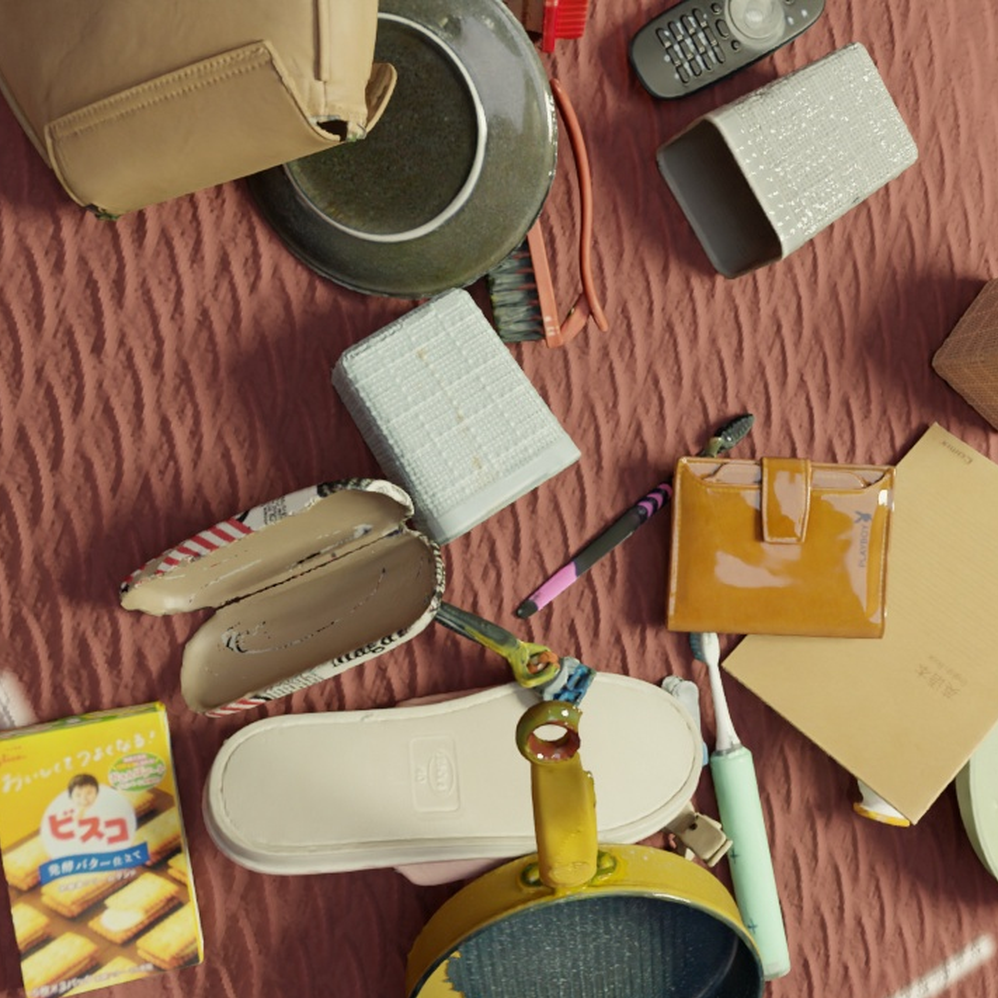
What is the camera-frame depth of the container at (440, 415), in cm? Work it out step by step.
Opposite edges: (389, 323), (509, 505)
Physical size across the line of sight ≈ 11.8 cm
Size in the image = √((509 - 389)² + (505 - 323)²) = 218 px
Focal length ≈ 1290 px
Distance from the camera = focal length · physical size / size in the image = 1290 · 11.8 / 218 = 69.8 cm
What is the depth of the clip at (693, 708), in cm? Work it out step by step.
Opposite edges: (661, 680), (708, 764)
Physical size across the line of sight ≈ 5.8 cm
Size in the image = √((708 - 661)² + (764 - 680)²) = 96 px
Distance from the camera = focal length · physical size / size in the image = 1290 · 5.8 / 96 = 77.9 cm
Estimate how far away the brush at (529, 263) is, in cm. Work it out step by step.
Opposite edges: (550, 80), (578, 334)
Physical size across the line of sight ≈ 14.3 cm
Size in the image = √((578 - 550)² + (334 - 80)²) = 256 px
Distance from the camera = focal length · physical size / size in the image = 1290 · 14.3 / 256 = 72.1 cm
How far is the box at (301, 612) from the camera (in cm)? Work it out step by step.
Opposite edges: (123, 608), (398, 485)
Physical size across the line of sight ≈ 15.3 cm
Size in the image = √((398 - 123)² + (608 - 485)²) = 301 px
Distance from the camera = focal length · physical size / size in the image = 1290 · 15.3 / 301 = 65.6 cm
